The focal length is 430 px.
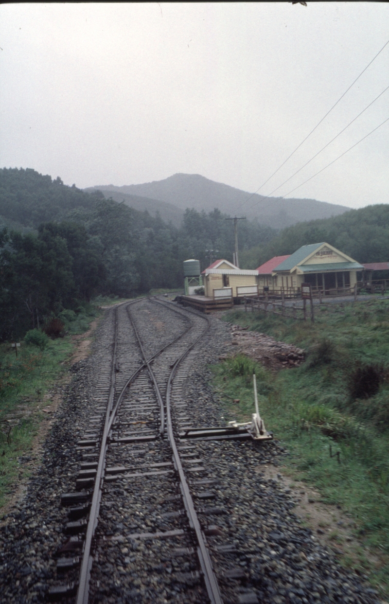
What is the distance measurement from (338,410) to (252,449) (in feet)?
8.69

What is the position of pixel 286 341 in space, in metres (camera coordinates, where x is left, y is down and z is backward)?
(-3.21, 1.37, -15.03)

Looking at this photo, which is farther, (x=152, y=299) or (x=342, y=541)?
(x=152, y=299)

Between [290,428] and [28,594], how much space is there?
4.84 metres

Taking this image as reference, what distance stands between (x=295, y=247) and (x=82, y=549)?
6489 centimetres

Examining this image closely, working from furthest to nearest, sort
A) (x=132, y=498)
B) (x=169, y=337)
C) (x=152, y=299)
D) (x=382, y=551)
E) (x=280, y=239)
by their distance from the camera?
(x=280, y=239), (x=152, y=299), (x=169, y=337), (x=132, y=498), (x=382, y=551)

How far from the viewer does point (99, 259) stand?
4566cm

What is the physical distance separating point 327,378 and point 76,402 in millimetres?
5670

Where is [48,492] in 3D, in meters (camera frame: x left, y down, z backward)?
(1.78, 2.32, -5.24)

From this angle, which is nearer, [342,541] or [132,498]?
[342,541]

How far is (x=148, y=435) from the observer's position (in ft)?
22.6

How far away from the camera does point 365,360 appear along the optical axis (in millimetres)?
10555

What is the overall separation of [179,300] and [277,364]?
27999 mm

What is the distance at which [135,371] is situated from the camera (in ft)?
38.0

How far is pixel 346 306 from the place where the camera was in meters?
23.5

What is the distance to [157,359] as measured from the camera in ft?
44.0

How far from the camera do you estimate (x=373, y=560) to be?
374 centimetres

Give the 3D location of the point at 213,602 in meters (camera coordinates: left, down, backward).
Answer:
(-0.14, 2.16, -3.08)

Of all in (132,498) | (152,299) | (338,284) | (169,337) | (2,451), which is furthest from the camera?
(152,299)

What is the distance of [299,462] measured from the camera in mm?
5887

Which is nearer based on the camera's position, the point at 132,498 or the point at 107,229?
the point at 132,498

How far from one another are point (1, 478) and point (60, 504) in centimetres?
146

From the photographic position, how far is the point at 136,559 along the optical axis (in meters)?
3.75
